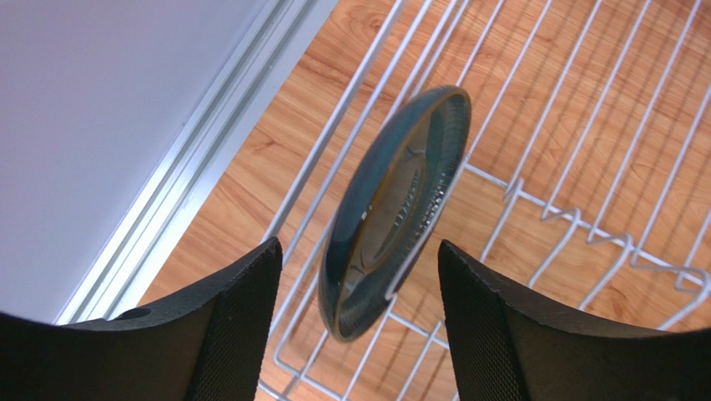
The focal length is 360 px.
1. Find the distance between pixel (602, 63) and pixel (582, 146). (Unit: mm) Just the number.
67
2. Next: pixel (189, 94) or pixel (586, 146), which is closer to the camera?
pixel (586, 146)
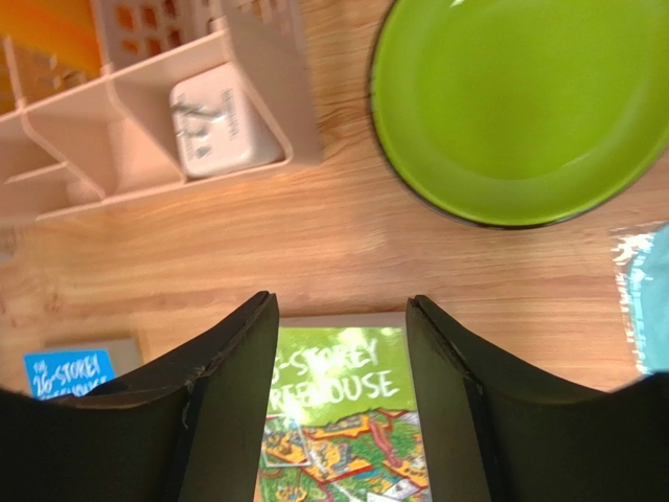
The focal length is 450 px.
3. Find the distance between pixel (67, 277) and pixel (343, 190). (Unit: mm) Just the number.
295
4. Next: pixel (67, 277) or pixel (632, 318), which is closer to the camera?
pixel (632, 318)
